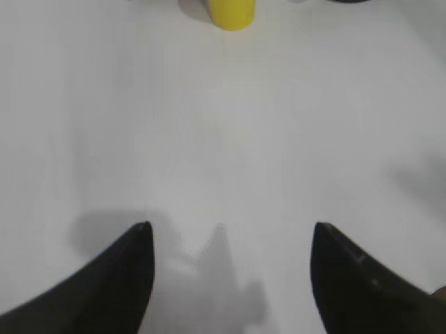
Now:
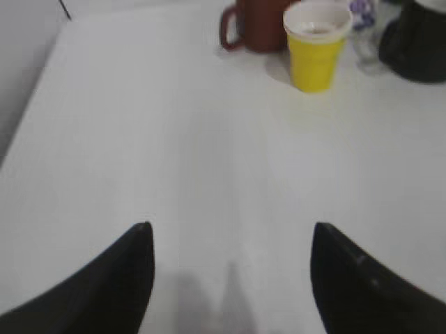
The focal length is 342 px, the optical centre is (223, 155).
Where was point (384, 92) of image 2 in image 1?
[311, 18]
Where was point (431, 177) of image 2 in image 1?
[366, 108]
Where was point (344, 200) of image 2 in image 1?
[283, 149]
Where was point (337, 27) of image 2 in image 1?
out of view
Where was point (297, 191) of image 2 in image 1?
[234, 147]
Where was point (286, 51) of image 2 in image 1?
out of view
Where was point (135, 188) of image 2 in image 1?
[49, 176]
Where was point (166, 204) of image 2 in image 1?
[90, 189]
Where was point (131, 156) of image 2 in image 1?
[36, 139]
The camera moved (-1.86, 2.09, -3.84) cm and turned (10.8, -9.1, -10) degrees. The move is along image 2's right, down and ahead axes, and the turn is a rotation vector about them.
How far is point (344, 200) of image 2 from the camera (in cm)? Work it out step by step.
In image 1: (283, 149)
Lens distortion: small
Without the rotation = (283, 149) rotated by (-10.8, 9.1, 10) degrees = (337, 231)
Parallax in y = 231 - 200 = 31 px
Pixels from centre = 231 - 155 = 76 px
Depth = (focal length × move down - pixels from centre × move ahead) / parallax = (342 × 2.09 - 76 × (-3.84)) / 31 = (714.78 - (-291.84)) / 31 = 1006.62 / 31 = 32.5 cm
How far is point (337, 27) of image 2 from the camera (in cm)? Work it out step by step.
In image 1: out of view, so can't triangulate
Estimated depth ≈ 37.7 cm
